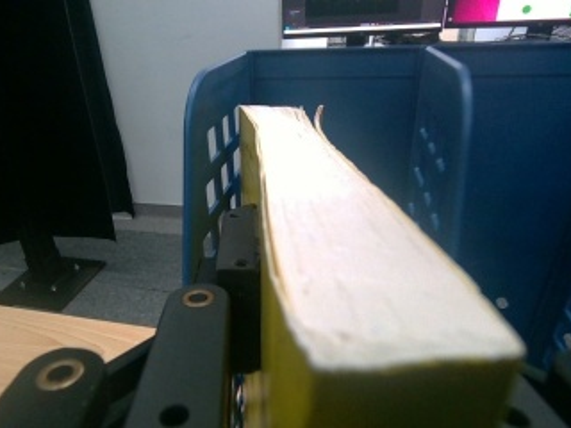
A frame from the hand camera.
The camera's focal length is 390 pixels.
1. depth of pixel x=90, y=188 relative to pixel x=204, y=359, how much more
48.3 inches
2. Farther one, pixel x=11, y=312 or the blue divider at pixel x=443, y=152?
Pixel x=11, y=312
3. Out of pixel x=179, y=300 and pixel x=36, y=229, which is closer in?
Pixel x=179, y=300
